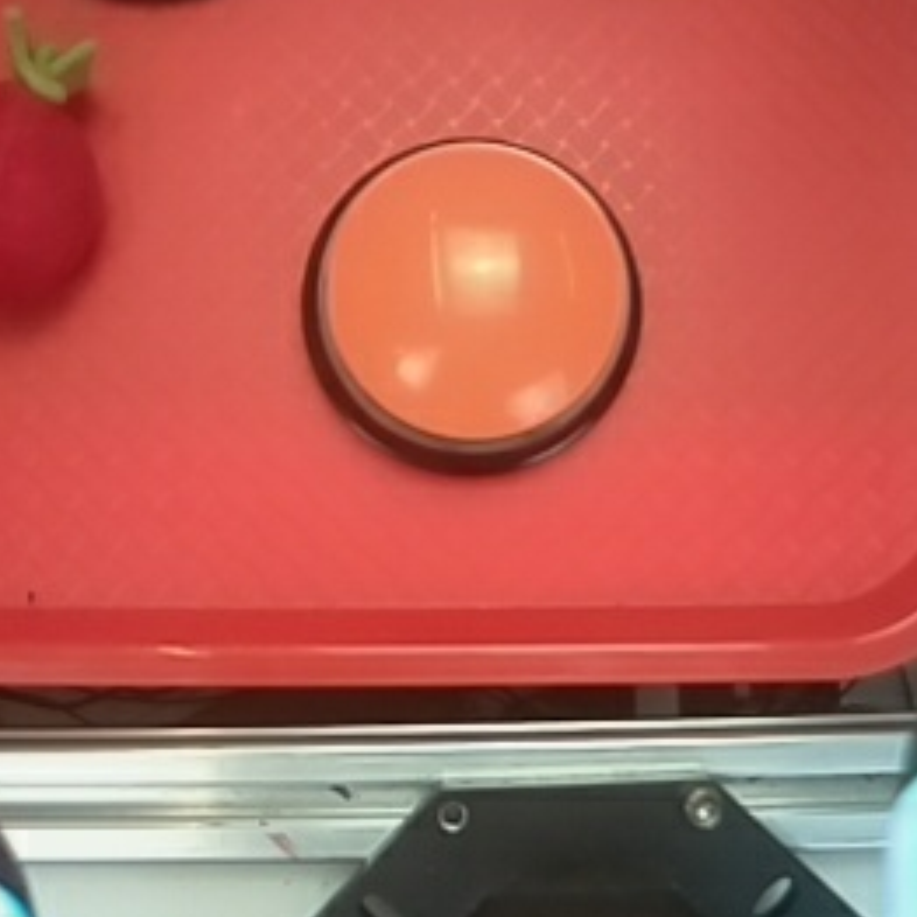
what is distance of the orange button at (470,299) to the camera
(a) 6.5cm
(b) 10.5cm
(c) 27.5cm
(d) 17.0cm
c
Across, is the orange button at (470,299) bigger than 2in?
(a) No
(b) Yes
b
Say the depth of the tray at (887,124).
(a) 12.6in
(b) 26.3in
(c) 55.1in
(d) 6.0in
a
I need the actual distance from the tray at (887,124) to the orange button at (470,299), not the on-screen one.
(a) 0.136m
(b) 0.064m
a
